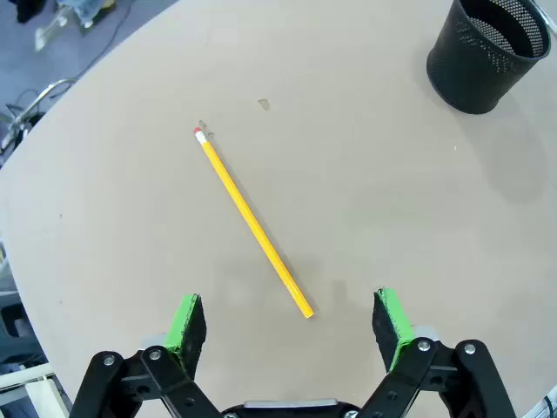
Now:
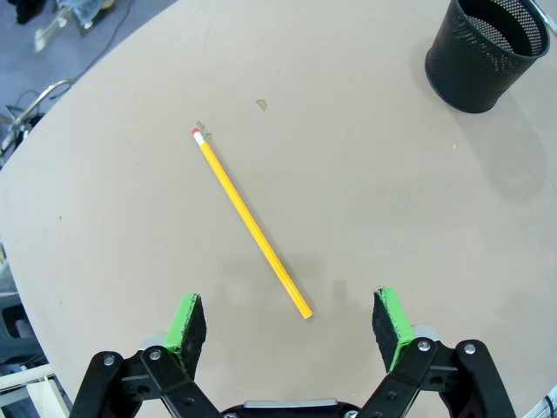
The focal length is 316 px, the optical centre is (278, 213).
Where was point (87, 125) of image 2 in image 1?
[88, 124]
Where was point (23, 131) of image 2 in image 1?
[23, 130]
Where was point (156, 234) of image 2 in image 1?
[156, 234]
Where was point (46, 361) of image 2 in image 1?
[45, 360]
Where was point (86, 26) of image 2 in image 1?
[87, 25]
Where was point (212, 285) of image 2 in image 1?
[213, 284]
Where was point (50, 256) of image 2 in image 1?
[50, 255]
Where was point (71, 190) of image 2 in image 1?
[72, 189]
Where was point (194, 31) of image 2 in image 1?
[195, 31]
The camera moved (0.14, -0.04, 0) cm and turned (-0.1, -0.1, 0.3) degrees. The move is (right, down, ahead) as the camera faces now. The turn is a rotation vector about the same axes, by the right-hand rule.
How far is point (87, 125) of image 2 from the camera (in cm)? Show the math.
In image 1: (88, 124)
Lens distortion: too large to triangulate
Depth by eye ≈ 29.5 cm
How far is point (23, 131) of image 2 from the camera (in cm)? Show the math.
In image 1: (23, 130)
Lens distortion: too large to triangulate
Depth by eye ≈ 122.7 cm
